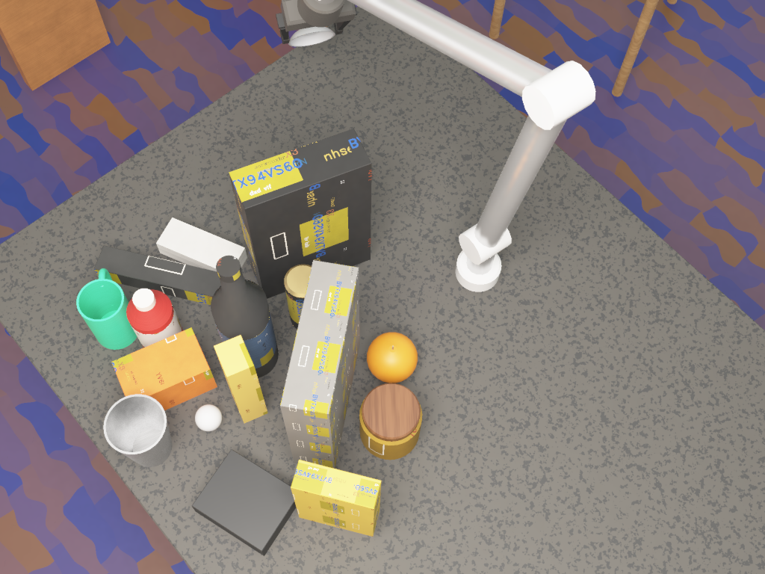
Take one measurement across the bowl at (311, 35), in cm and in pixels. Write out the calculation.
Real size ~ 7.3 cm
Edges: (290, 39), (333, 32)
Apparent size = sqrt((333 - 290)**2 + (39 - 32)**2) = 44 px
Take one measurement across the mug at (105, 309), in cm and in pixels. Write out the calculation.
Real size ~ 11.6 cm
Edges: (88, 283), (129, 345)
Apparent size = sqrt((129 - 88)**2 + (345 - 283)**2) = 74 px
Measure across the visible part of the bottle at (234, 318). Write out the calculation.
Real size ~ 7.3 cm
Edges: (216, 325), (268, 307)
Apparent size = sqrt((268 - 216)**2 + (325 - 307)**2) = 55 px
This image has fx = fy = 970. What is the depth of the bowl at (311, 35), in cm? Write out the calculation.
Distance from the camera = focal length * real size / apparent size = 970 * 7.3 / 44 = 160.9 cm
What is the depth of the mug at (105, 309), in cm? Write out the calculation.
Distance from the camera = focal length * real size / apparent size = 970 * 11.6 / 74 = 152.1 cm
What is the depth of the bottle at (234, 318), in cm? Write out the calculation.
Distance from the camera = focal length * real size / apparent size = 970 * 7.3 / 55 = 128.7 cm
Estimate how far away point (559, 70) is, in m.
1.029
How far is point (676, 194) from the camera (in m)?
2.503
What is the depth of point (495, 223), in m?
1.323
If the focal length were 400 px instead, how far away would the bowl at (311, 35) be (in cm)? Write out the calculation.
Distance from the camera = focal length * real size / apparent size = 400 * 7.3 / 44 = 66.4 cm
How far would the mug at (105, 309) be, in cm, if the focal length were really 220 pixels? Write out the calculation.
Distance from the camera = focal length * real size / apparent size = 220 * 11.6 / 74 = 34.5 cm
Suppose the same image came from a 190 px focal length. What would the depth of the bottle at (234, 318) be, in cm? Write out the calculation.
Distance from the camera = focal length * real size / apparent size = 190 * 7.3 / 55 = 25.2 cm
